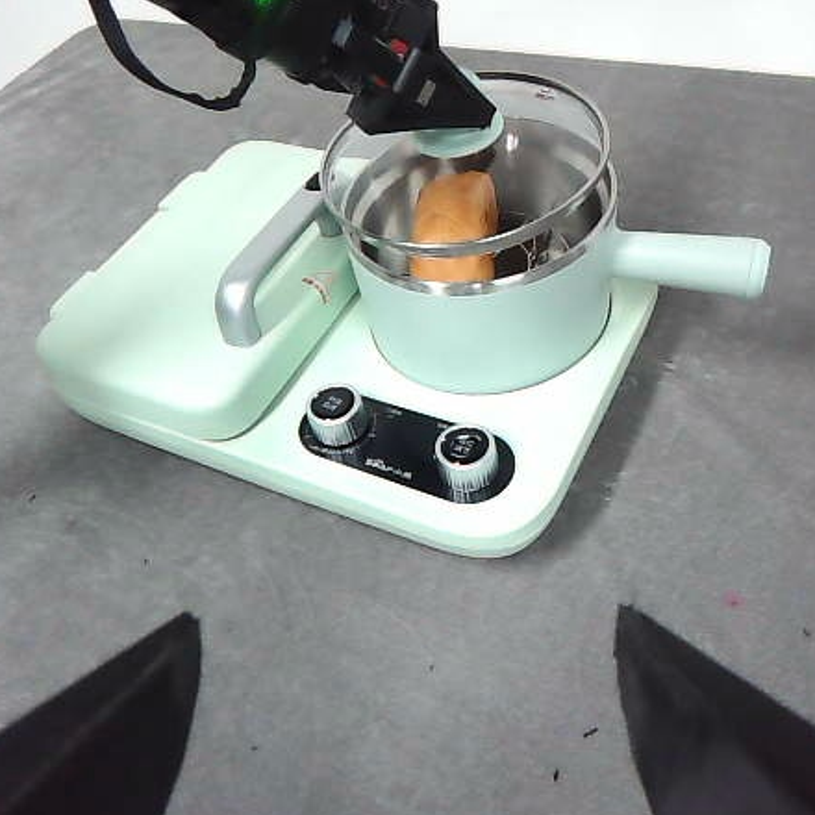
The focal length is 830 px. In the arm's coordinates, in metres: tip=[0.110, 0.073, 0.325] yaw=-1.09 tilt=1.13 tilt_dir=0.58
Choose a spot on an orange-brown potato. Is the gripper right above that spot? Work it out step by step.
Orange-brown potato: at (458, 204)
Going straight down, the gripper lands: below the picture
Gap right in the picture ≈ -0.002 m
Gap up in the picture ≈ 0.355 m
Picture right, in the arm's axes = (cos(yaw), sin(yaw)) = (cos(-1.09), sin(-1.09)) = (0.462, -0.887)
Picture up, in the arm's axes = (-sin(yaw), cos(yaw)) = (0.887, 0.462)
Move = gap right * picture right + gap up * picture up = -0.002 * (0.462, -0.887) + 0.355 * (0.887, 0.462) = (0.314, 0.166) m
New position = tip + move = (0.110, 0.073) + (0.314, 0.166) = (0.424, 0.239) m
Distance to move = sqrt(0.314^2 + 0.166^2) = 0.355 m
Lined up (within 0.02 m)? 0.355 >= 0.02, so no
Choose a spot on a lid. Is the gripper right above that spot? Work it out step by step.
Lid: at (532, 182)
Going straight down, the gripper lands: below the picture
Gap right in the picture ≈ 0.040 m
Gap up in the picture ≈ 0.371 m
Picture right, in the arm's axes = (cos(yaw), sin(yaw)) = (cos(-1.09), sin(-1.09)) = (0.462, -0.887)
Picture up, in the arm's axes = (-sin(yaw), cos(yaw)) = (0.887, 0.462)
Move = gap right * picture right + gap up * picture up = 0.040 * (0.462, -0.887) + 0.371 * (0.887, 0.462) = (0.348, 0.136) m
New position = tip + move = (0.110, 0.073) + (0.348, 0.136) = (0.458, 0.209) m
Distance to move = sqrt(0.348^2 + 0.136^2) = 0.374 m
Lined up (within 0.02 m)? 0.374 >= 0.02, so no
